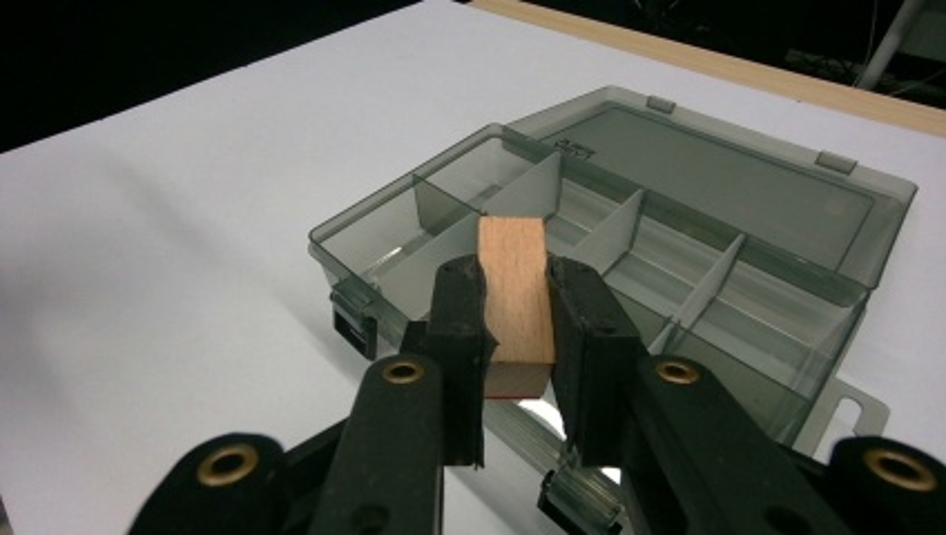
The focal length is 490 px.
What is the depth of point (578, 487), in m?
0.15
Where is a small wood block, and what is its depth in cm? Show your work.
Location: (509, 248)
Edges: (512, 220), (520, 398)
Size in pixels = √((520 − 512)² + (398 − 220)²) = 178 px
Actual size ≈ 3.6 cm
Depth = focal length × actual size / size in pixels = 490 × 3.6 / 178 = 9.9 cm
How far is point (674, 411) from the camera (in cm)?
6.1
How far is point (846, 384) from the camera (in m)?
0.20
